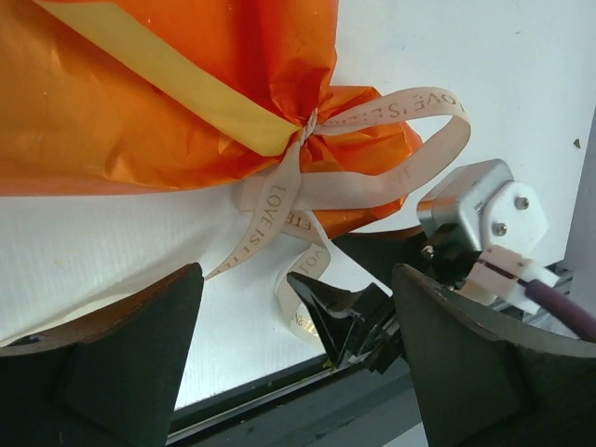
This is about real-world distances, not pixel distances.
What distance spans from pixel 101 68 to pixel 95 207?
106 millimetres

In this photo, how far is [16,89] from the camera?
0.438ft

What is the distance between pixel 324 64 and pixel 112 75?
11.8cm

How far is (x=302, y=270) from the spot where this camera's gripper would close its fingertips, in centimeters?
17.9

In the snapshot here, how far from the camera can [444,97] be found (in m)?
0.222

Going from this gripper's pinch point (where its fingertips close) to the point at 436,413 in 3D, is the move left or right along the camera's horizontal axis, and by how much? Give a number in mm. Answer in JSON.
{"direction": "right", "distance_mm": 40}

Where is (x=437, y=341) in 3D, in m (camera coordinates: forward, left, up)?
(0.101, -0.038, -0.031)

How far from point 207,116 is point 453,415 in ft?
0.527

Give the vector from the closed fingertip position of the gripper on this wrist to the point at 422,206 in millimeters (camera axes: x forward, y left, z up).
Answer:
(12, -56, 27)

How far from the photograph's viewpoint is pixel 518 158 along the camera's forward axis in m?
0.510

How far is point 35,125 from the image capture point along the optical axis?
0.469 ft

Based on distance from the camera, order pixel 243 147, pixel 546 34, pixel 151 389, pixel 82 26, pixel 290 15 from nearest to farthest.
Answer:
pixel 151 389 < pixel 82 26 < pixel 290 15 < pixel 243 147 < pixel 546 34

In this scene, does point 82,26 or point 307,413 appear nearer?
point 82,26

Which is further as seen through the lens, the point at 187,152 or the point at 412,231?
the point at 412,231

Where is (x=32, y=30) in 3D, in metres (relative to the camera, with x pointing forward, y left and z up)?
(0.128, 0.095, 0.071)

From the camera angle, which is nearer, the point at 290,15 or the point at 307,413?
the point at 290,15

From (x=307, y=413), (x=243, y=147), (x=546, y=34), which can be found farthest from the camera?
(x=546, y=34)

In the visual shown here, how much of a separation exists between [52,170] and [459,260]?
0.583 ft

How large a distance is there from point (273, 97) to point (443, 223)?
0.432 feet

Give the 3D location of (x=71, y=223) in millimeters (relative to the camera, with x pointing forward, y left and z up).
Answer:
(224, 142, 3)

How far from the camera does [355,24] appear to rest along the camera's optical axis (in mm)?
310

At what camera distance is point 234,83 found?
0.220 meters

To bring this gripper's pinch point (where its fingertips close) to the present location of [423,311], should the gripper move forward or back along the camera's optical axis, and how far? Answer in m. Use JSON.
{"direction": "back", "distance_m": 0.036}

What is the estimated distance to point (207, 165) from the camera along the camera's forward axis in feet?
0.726

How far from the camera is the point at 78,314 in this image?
238mm

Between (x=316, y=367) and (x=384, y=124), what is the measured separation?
0.254m

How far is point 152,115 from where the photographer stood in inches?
6.97
